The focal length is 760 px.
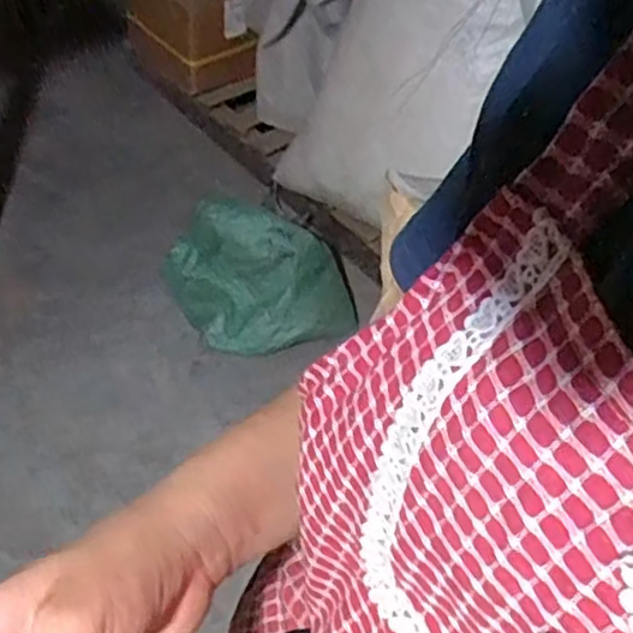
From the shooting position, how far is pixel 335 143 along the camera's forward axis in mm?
1471

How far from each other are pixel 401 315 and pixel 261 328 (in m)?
1.360

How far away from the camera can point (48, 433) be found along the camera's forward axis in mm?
1590

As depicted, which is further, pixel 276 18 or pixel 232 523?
pixel 276 18

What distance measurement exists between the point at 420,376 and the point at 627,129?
0.298 ft

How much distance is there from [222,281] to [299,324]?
18.9cm

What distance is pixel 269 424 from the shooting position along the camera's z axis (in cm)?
35.4

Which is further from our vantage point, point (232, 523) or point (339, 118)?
point (339, 118)

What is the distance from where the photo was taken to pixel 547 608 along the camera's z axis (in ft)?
0.672

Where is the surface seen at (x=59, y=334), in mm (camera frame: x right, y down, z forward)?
(-608, 43, 1787)

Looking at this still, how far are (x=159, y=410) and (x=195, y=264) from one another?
0.315 meters

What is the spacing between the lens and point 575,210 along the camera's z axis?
0.726 feet

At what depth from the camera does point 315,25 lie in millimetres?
1748

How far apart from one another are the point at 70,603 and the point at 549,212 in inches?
7.83

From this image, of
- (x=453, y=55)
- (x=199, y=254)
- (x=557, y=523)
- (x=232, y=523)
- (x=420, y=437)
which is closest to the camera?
(x=557, y=523)

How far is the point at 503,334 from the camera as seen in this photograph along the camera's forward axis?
0.224 meters

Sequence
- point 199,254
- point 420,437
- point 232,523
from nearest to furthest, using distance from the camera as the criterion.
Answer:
point 420,437
point 232,523
point 199,254

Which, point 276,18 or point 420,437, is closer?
point 420,437

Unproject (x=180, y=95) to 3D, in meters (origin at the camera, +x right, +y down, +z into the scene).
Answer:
(-0.385, -0.622, 2.200)

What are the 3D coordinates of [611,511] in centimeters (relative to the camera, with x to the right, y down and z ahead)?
(7.3, 4.8, 19.0)

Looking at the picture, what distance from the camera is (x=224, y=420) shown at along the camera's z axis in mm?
1580

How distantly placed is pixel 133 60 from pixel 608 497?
2077 mm

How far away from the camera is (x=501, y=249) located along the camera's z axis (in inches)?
9.40
